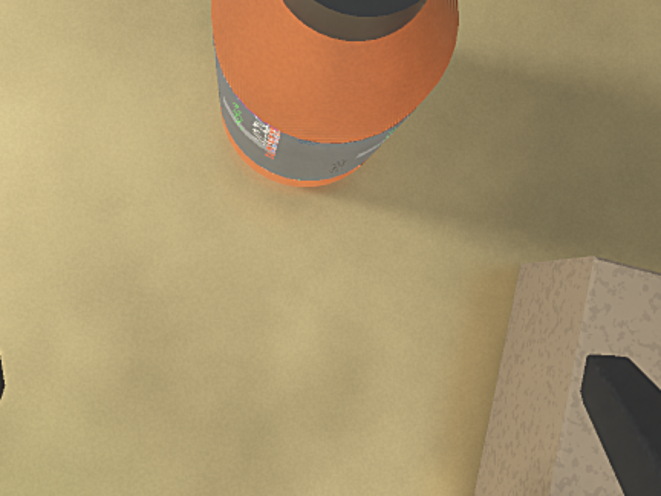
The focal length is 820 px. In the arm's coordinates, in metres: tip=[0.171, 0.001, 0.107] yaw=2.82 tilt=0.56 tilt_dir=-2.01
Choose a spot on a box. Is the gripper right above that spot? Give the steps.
Box: at (540, 377)
Spot straight below the gripper: (266, 330)
Error right in the picture: about 0.072 m
Error up in the picture: about -0.010 m
Picture right, in the arm's axes = (cos(yaw), sin(yaw)) = (cos(2.82), sin(2.82)) = (-0.949, 0.316)
Picture up, in the arm's axes = (-sin(yaw), cos(yaw)) = (-0.316, -0.949)
Move = error right * picture right + error up * picture up = 0.072 * (-0.949, 0.316) + (-0.010) * (-0.316, -0.949) = (-0.065, 0.032) m
New position = tip + move = (0.171, 0.001) + (-0.065, 0.032) = (0.106, 0.033) m
Length of the move = sqrt((-0.065)^2 + 0.032^2) = 0.072 m
Lined up (within 0.02 m)? 0.072 >= 0.02, so no
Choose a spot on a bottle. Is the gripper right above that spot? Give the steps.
Bottle: at (334, 14)
Spot straight below the gripper: (266, 330)
Error right in the picture: about 0.006 m
Error up in the picture: about 0.057 m
Picture right, in the arm's axes = (cos(yaw), sin(yaw)) = (cos(2.82), sin(2.82)) = (-0.949, 0.316)
Picture up, in the arm's axes = (-sin(yaw), cos(yaw)) = (-0.316, -0.949)
Move = error right * picture right + error up * picture up = 0.006 * (-0.949, 0.316) + 0.057 * (-0.316, -0.949) = (-0.024, -0.052) m
New position = tip + move = (0.171, 0.001) + (-0.024, -0.052) = (0.147, -0.051) m
Length of the move = sqrt((-0.024)^2 + (-0.052)^2) = 0.057 m
Lined up (within 0.02 m)? 0.057 >= 0.02, so no
